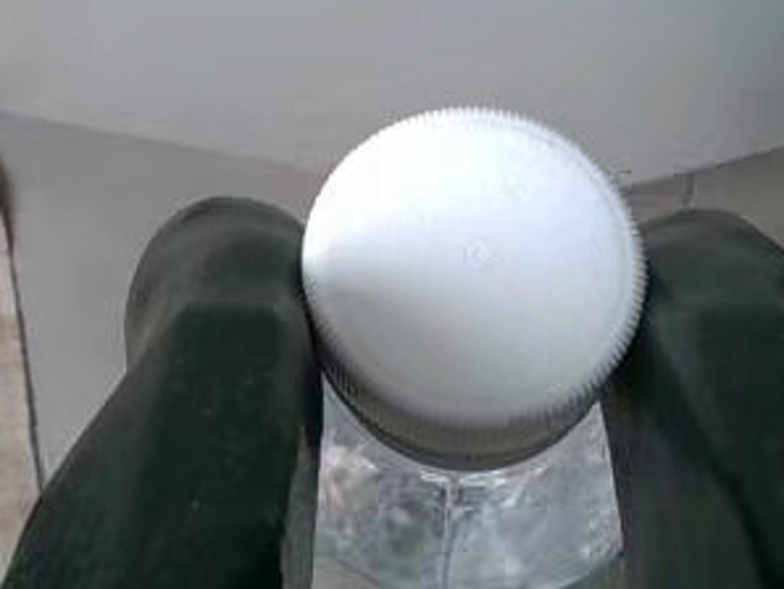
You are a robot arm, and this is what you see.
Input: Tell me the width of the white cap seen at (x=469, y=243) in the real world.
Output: 2.8 centimetres, roughly.
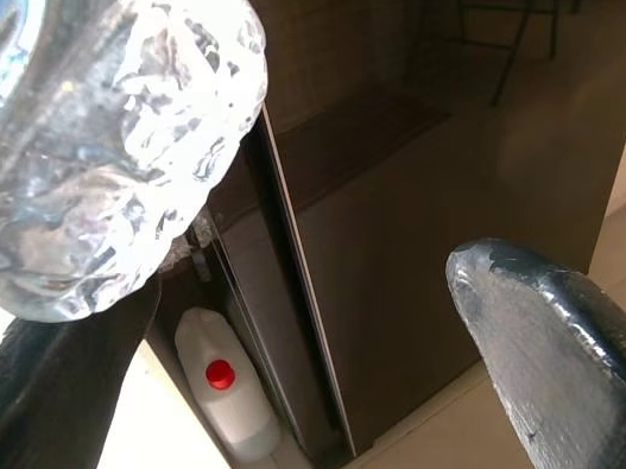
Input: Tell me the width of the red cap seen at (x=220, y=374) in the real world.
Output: 3.9 centimetres, roughly.
